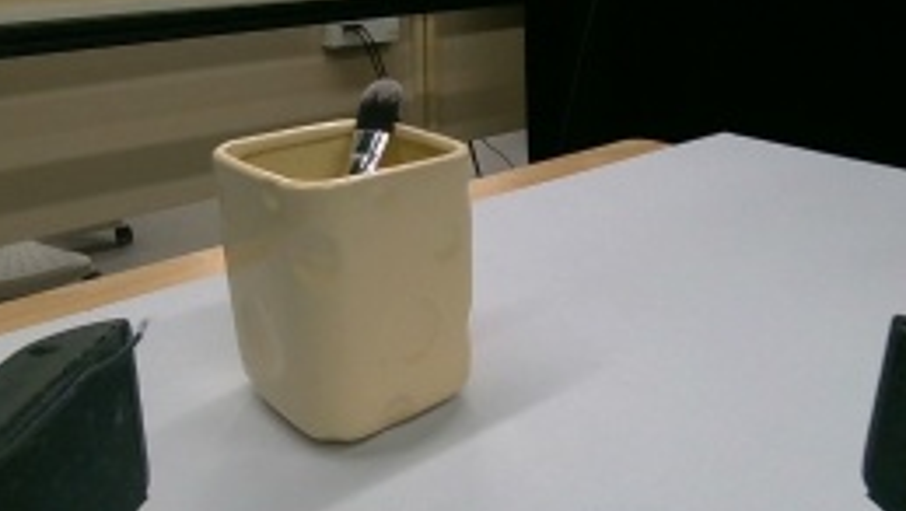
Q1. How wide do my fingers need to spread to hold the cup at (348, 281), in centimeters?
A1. 9.8 cm

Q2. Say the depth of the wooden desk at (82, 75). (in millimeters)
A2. 1335 mm

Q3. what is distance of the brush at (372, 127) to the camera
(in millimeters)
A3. 322 mm

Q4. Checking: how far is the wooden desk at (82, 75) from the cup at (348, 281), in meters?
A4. 1.276 m

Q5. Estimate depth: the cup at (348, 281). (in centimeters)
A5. 26.5 cm

